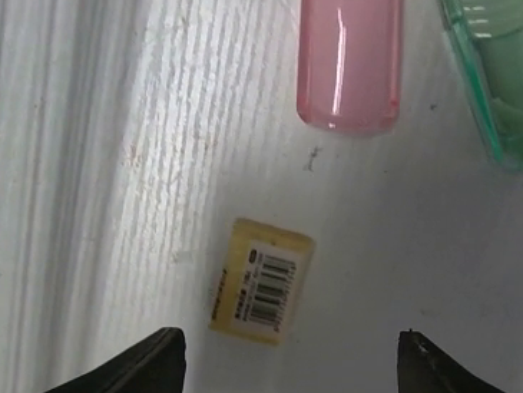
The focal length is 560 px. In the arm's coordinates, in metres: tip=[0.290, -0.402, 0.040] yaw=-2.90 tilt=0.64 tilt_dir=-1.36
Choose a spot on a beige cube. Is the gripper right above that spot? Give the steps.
Beige cube: pixel (262, 280)
Going straight down, the gripper lands at: (289, 322)
Offset right in the image ≈ -0.007 m
Offset up in the image ≈ 0.013 m
Image right, in the arm's axes = (cos(yaw), sin(yaw)) = (cos(-2.90), sin(-2.90)) = (-0.971, -0.239)
Image up, in the arm's axes = (-sin(yaw), cos(yaw)) = (0.239, -0.971)
Move = offset right × image right + offset up × image up = -0.007 × (-0.971, -0.239) + 0.013 × (0.239, -0.971) = (0.010, -0.011) m
Target = tip + move = (0.290, -0.402) + (0.010, -0.011) = (0.300, -0.413) m
Distance to move = √(0.010² + (-0.011)²) = 0.015 m
Lined up (within 0.02 m)? 0.015 < 0.02, so yes
